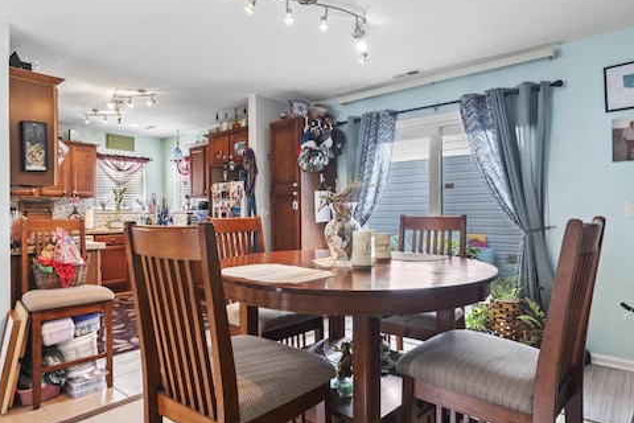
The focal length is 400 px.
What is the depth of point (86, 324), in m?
2.596
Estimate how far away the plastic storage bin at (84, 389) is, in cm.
252.3
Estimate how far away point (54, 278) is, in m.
2.578
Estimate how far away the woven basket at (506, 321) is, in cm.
295.7
